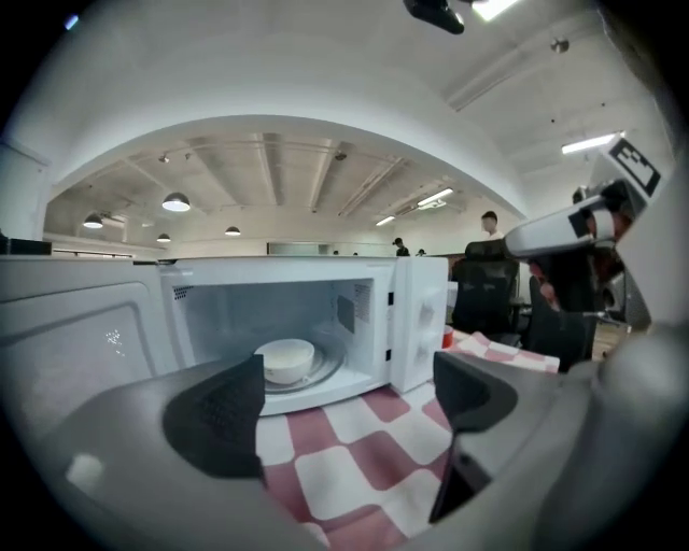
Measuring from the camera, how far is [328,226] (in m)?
6.618

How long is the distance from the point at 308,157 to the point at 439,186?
3869 mm

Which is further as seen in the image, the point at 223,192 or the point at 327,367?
the point at 223,192

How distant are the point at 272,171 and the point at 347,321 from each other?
5.218 metres

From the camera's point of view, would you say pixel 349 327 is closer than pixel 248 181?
Yes

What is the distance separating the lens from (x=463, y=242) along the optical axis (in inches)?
190.58

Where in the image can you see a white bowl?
(286, 361)

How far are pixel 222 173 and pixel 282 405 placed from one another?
18.982 ft

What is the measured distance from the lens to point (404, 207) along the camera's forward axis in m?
5.673

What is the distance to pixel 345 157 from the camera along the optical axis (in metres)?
2.547

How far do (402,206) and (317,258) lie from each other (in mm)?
6401

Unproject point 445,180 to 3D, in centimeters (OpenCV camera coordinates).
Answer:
(282.9, -275.1, 388.4)

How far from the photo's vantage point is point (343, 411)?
0.253 meters

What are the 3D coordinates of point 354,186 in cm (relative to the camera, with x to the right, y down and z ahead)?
(26.7, -304.4, 516.2)

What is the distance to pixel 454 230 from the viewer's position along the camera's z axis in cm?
507.5

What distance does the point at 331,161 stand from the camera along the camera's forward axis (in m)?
3.600

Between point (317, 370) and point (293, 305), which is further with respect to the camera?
point (293, 305)

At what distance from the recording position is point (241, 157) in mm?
3164
